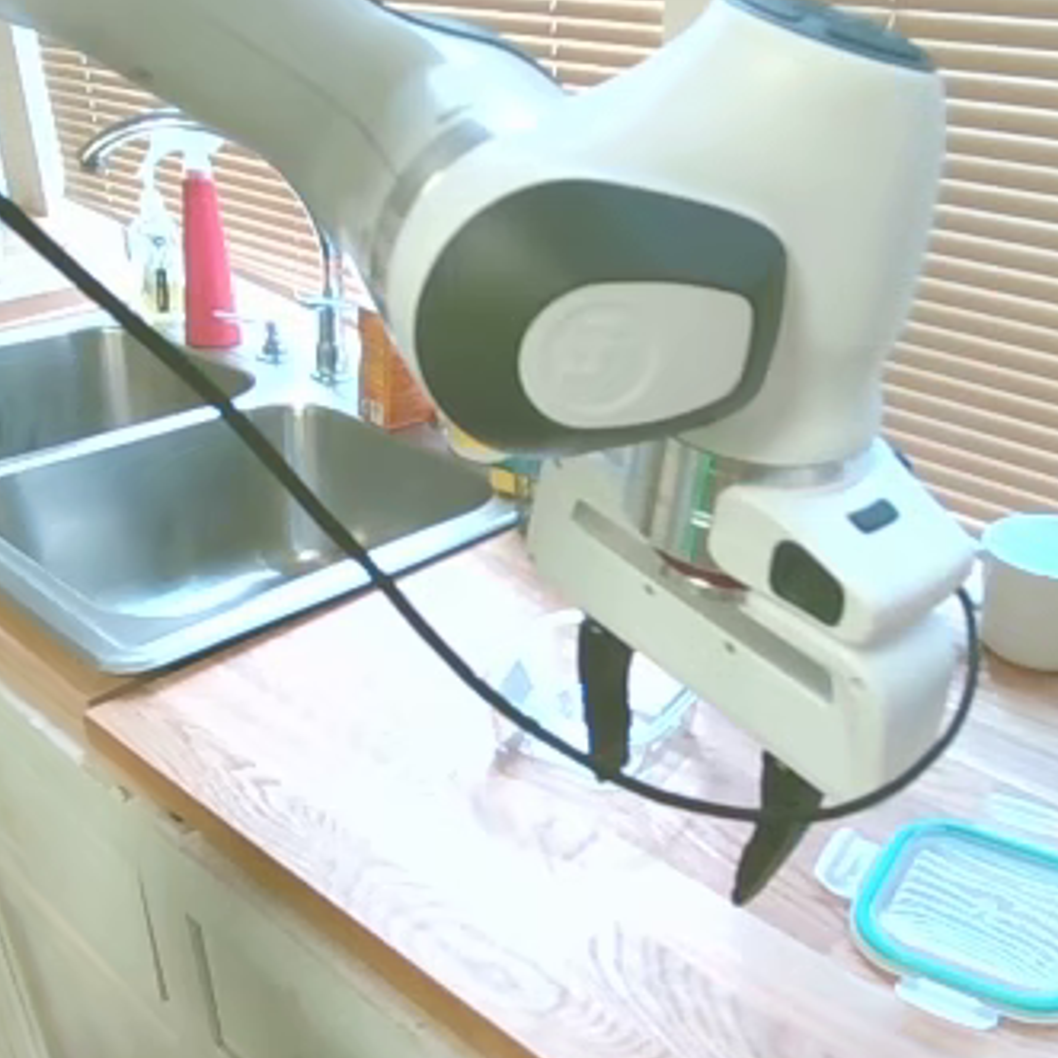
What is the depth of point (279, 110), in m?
0.40
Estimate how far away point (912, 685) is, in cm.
43.2
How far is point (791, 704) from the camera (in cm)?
46.2
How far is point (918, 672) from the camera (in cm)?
43.3
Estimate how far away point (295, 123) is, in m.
0.40
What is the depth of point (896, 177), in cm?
36.4
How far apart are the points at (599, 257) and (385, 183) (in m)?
0.09
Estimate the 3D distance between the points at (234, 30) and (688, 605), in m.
0.25
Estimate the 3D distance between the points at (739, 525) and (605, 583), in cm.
11.2
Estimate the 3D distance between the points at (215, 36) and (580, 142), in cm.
12.3
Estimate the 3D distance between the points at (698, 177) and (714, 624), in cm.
18.3
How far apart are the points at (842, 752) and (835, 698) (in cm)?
2.1
